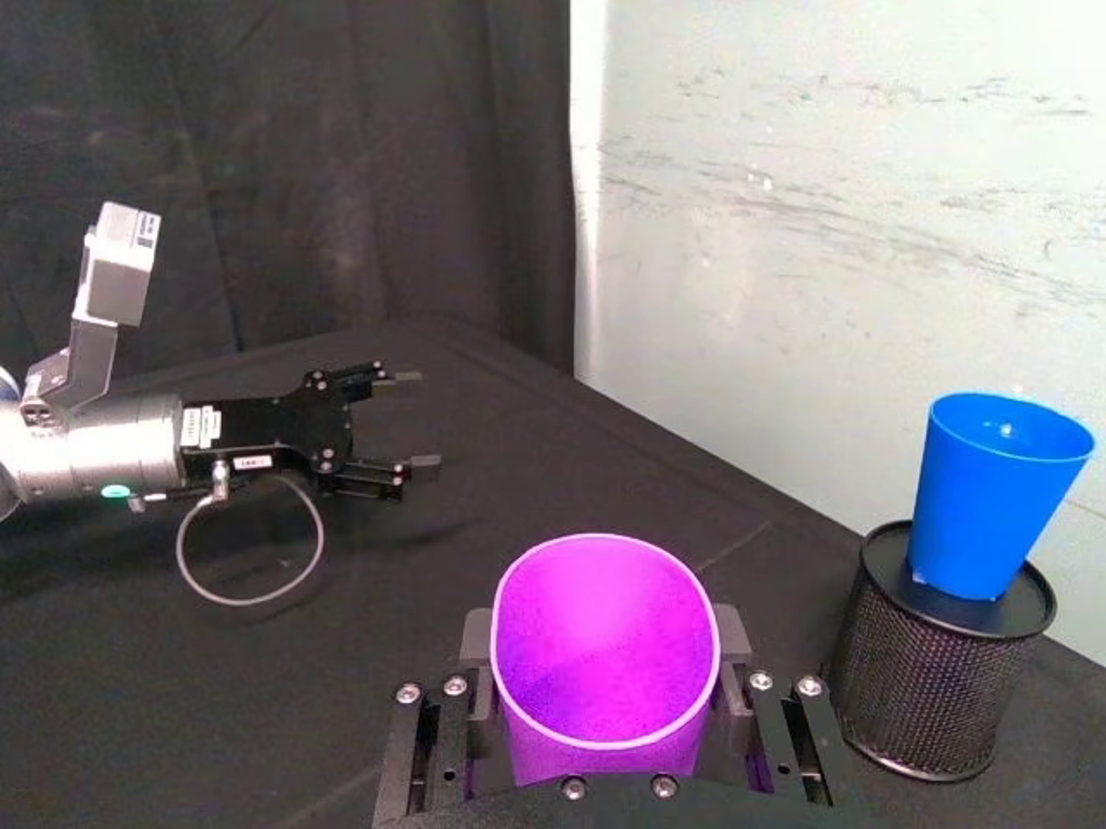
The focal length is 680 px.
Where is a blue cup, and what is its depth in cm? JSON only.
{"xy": [1004, 458], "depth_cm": 27.1}
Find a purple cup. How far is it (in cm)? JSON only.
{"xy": [605, 629], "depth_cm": 17.0}
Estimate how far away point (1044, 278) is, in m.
0.59
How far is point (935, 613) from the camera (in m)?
0.30
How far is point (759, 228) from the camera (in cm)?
82.2
